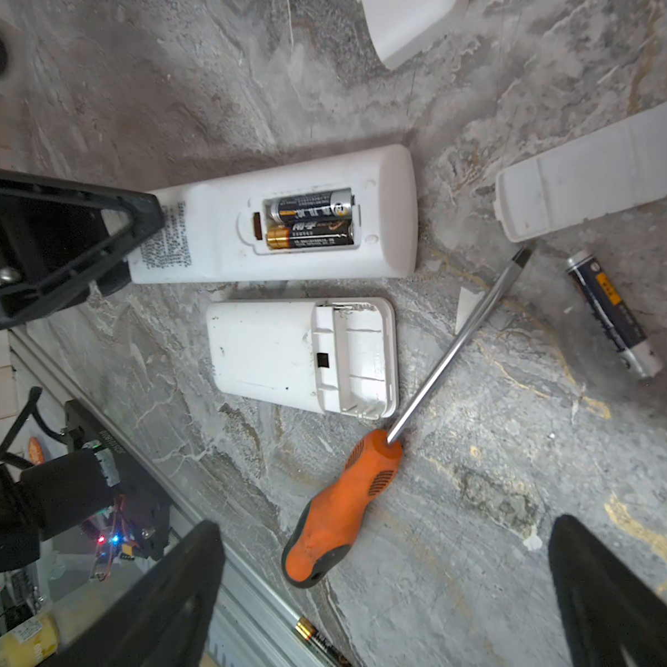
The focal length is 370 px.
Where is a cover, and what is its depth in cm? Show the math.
Position in the image: (607, 167)
Endpoints: (592, 132), (620, 211)
Size in the image = √((620 − 592)² + (211 − 132)²) = 84 px
Real size ≈ 2.5 cm
Distance = focal length × real size / size in the image = 370 × 2.5 / 84 = 11.0 cm
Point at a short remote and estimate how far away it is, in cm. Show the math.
Position in the image: (300, 354)
Endpoints: (301, 299), (303, 409)
Size in the image = √((303 − 301)² + (409 − 299)²) = 110 px
Real size ≈ 5.2 cm
Distance = focal length × real size / size in the image = 370 × 5.2 / 110 = 17.5 cm
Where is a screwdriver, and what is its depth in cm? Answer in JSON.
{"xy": [346, 507], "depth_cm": 17.8}
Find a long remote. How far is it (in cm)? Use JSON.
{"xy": [278, 213], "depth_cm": 16.6}
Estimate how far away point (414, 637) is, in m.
0.196
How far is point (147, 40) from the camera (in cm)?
24.4
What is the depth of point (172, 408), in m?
0.300
